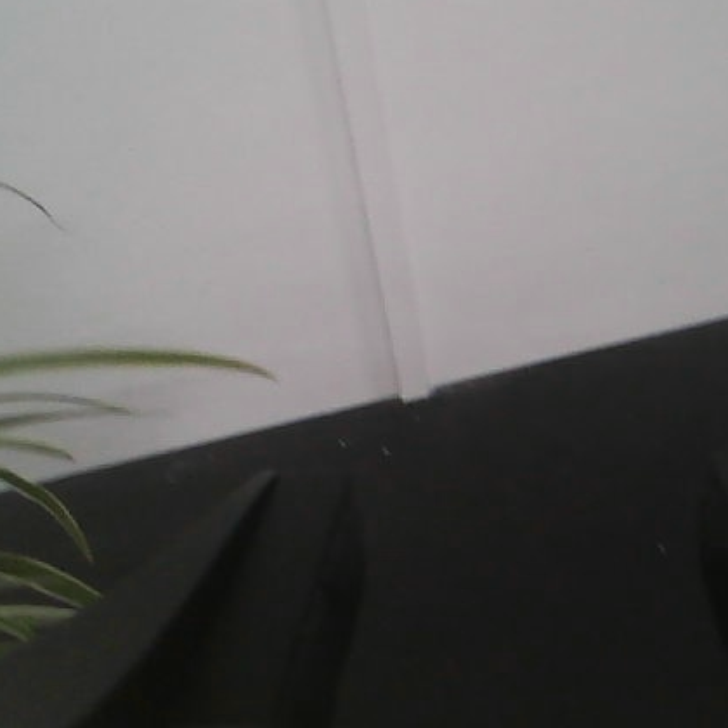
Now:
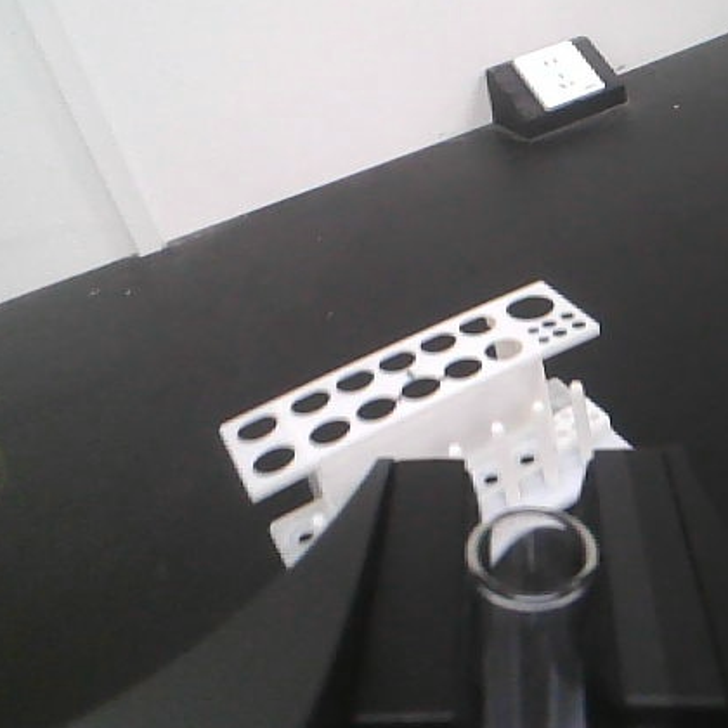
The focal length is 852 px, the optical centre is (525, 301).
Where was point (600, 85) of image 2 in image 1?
out of view
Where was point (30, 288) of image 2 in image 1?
[272, 422]
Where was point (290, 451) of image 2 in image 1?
out of view
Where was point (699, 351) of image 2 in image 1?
out of view
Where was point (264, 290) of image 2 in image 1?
[560, 488]
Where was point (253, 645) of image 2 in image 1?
on the gripper
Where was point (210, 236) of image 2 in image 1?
[487, 390]
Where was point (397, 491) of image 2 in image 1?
on the gripper
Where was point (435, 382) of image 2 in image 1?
out of view
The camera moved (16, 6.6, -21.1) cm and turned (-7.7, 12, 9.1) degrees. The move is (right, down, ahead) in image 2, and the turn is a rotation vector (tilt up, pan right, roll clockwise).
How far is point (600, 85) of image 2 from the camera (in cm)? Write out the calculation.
Same point in image 1: out of view, so can't triangulate
Depth ≈ 104.1 cm
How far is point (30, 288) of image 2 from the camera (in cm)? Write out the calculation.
Same point in image 1: (272, 422)
Lens distortion: small
Without the rotation = (272, 422) rotated by (7.7, -12, -9.1) degrees = (83, 368)
Disparity in y = 368 − 288 = 80 px
Pixels from centre = 368 − 301 = 67 px
Depth = (focal length × move down − pixels from centre × move ahead) ÷ disparity = (852 × 6.6 − 67 × (-21.1)) ÷ 80 = (5623.2 − (-1413.7)) ÷ 80 = 7036.9 ÷ 80 = 88.0 cm
